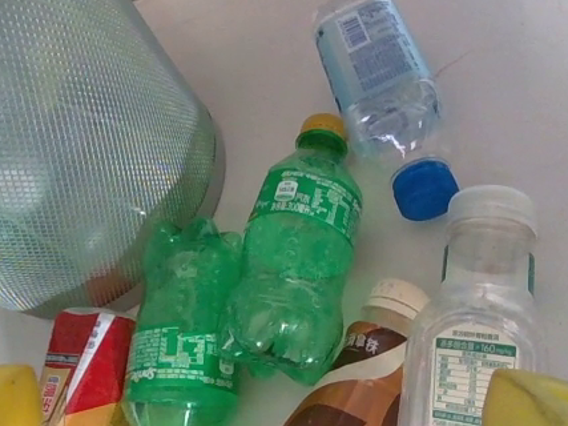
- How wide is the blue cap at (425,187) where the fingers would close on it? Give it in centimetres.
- 3.2 centimetres
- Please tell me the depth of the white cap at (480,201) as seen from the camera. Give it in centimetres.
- 24.5 centimetres
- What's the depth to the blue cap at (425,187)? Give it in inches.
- 10.6 inches
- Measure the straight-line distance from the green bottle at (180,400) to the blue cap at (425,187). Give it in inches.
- 6.4 inches
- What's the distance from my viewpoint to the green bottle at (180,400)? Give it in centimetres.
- 25.3 centimetres
